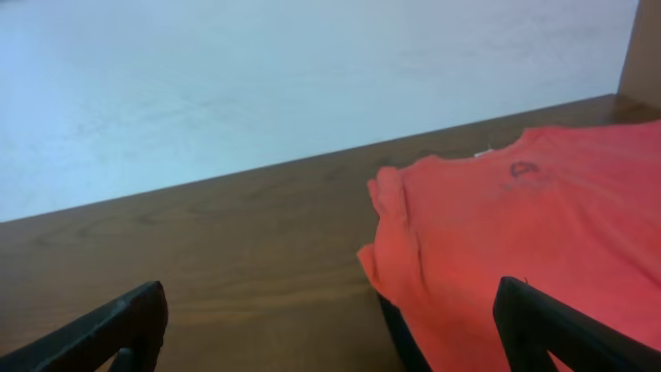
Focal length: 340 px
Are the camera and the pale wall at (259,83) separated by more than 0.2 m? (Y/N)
Y

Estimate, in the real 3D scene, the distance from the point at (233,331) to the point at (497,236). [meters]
0.296 m

